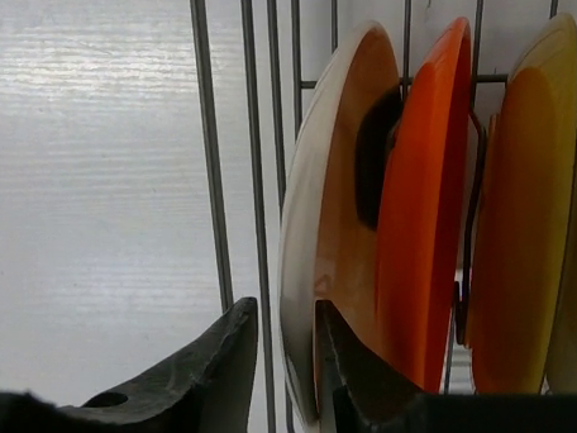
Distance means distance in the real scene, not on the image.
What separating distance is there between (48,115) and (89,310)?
4.25 inches

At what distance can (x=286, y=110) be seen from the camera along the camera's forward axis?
242mm

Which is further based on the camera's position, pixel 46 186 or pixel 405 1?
pixel 46 186

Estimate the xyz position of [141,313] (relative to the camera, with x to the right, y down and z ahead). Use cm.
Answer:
(-8.3, 5.5, 28.0)

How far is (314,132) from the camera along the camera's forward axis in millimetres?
145

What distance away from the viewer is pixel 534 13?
8.71 inches

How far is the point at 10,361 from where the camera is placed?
0.968ft

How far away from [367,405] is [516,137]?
8.8 cm

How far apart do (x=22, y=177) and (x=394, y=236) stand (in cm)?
21.7

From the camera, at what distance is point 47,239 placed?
0.270 m

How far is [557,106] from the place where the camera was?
0.118m

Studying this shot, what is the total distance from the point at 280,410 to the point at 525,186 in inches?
8.82

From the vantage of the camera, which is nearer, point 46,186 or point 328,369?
point 328,369

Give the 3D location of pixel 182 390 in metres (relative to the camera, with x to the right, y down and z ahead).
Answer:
(-0.017, 0.028, 0.080)

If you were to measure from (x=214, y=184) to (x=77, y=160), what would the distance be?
0.070 metres

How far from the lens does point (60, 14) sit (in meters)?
0.235

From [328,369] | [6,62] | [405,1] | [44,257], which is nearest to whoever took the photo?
[328,369]

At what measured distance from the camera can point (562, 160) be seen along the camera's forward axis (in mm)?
112

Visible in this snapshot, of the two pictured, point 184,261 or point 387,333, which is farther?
point 184,261

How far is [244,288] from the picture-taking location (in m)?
0.272

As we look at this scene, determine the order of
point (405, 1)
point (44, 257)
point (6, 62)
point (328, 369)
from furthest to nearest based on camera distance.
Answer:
1. point (44, 257)
2. point (6, 62)
3. point (405, 1)
4. point (328, 369)

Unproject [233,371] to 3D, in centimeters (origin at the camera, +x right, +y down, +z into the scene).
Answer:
(-1.2, 3.5, 11.0)
